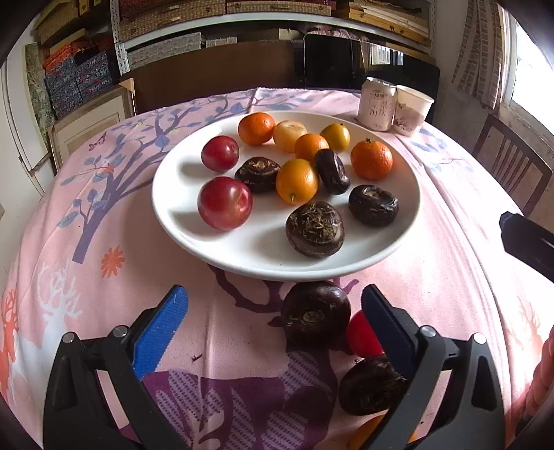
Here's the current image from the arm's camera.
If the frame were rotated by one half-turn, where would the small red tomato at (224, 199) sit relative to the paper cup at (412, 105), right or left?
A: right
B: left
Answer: A: right
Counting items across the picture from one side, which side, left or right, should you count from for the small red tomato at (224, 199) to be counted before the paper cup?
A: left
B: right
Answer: A: left
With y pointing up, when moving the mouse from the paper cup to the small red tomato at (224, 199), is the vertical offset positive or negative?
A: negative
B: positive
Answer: A: negative
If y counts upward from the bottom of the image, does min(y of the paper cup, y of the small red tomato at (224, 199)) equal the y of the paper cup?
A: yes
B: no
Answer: B: no
